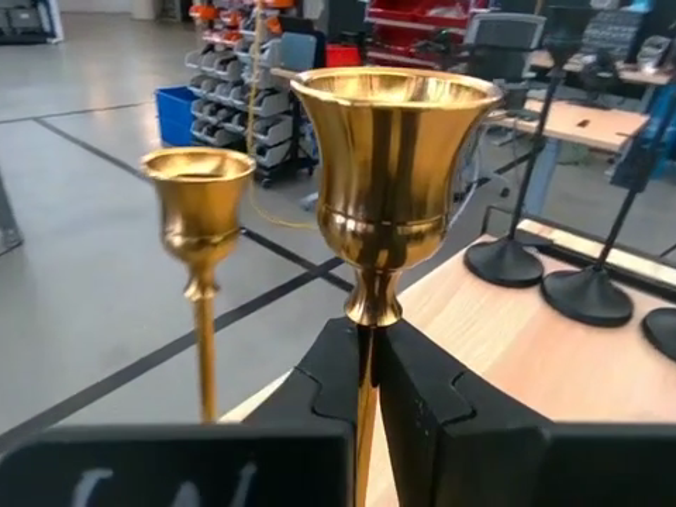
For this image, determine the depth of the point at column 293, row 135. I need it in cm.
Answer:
Roughly 296 cm from the viewpoint.
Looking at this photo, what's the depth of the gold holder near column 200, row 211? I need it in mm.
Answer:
Roughly 127 mm from the viewpoint.
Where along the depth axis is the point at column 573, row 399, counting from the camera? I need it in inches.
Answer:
I'd estimate 11 in.
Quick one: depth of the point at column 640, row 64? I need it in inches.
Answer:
Roughly 142 in from the viewpoint.
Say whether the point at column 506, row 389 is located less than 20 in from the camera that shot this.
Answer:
Yes.
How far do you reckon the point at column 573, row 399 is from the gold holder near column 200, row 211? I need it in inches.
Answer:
It's about 10 in.
